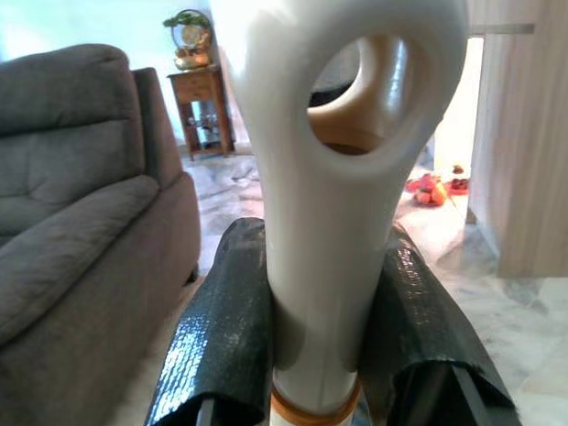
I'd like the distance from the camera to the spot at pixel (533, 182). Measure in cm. 114.6 cm
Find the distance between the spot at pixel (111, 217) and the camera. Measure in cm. 95.6 cm
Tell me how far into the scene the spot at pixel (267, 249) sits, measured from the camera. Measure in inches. 2.7 in
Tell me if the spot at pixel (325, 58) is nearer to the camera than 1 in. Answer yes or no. no
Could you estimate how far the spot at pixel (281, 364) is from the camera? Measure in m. 0.079 m
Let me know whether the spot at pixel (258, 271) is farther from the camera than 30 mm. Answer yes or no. yes
